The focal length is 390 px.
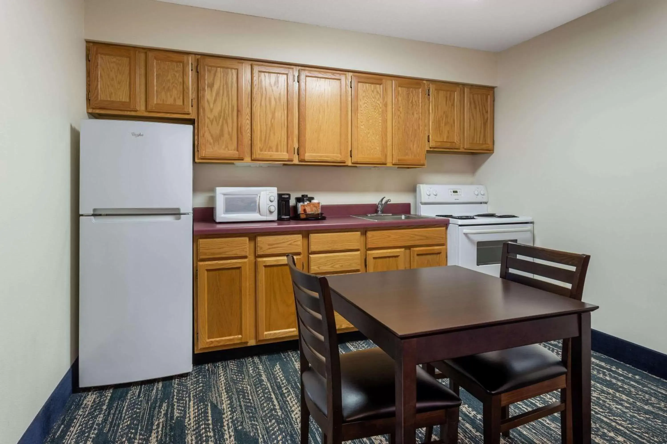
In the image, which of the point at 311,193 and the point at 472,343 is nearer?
the point at 472,343

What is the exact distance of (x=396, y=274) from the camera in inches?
69.6

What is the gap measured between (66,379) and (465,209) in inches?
133

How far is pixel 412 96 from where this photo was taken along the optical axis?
3.45 m

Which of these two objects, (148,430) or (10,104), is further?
(148,430)

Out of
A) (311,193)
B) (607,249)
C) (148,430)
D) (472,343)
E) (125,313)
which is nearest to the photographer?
(472,343)

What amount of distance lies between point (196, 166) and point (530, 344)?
8.78ft

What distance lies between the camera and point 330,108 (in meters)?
3.16

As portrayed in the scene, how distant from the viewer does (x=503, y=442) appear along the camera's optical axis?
5.89ft

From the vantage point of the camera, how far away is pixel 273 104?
299 cm

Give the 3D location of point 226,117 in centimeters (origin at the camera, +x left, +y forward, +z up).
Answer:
(78, 287, 77)

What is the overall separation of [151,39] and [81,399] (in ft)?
7.51

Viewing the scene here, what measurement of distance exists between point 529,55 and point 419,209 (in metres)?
1.63

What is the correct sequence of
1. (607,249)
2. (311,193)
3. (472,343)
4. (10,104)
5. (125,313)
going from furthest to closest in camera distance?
(311,193) > (607,249) > (125,313) > (10,104) > (472,343)

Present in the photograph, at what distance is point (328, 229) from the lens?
2.87m

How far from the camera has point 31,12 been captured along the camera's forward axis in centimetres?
172

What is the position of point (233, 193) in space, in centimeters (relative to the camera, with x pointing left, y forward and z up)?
(73, 286, 20)

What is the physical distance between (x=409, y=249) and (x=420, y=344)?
2.09 meters

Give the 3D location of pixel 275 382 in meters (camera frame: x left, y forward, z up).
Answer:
(0.35, 2.37, -0.97)

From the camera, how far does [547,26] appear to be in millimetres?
3113

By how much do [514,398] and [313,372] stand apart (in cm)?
72

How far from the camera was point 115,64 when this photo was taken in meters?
2.63

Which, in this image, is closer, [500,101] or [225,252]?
[225,252]
